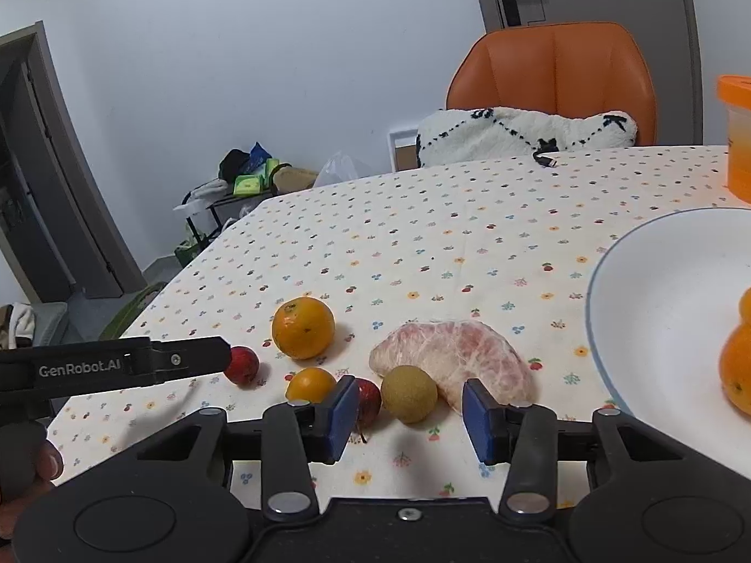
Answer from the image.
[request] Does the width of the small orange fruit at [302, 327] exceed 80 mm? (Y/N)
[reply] N
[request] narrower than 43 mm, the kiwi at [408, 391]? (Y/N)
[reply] Y
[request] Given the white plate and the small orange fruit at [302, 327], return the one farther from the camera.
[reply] Looks like the small orange fruit.
